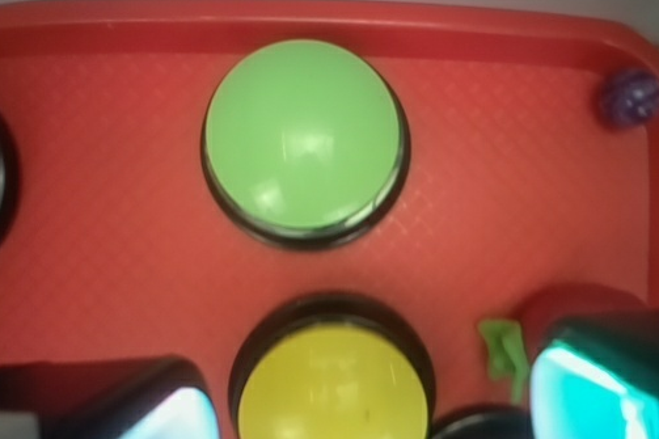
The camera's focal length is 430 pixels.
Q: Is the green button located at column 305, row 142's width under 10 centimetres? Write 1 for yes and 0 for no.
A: 1
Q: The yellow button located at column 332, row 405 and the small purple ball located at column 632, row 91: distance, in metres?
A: Around 0.177 metres
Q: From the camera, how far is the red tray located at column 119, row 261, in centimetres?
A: Around 18.0 centimetres
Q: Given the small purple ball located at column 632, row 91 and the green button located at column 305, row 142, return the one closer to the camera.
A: The green button
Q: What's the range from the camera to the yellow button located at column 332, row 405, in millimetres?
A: Around 151 millimetres
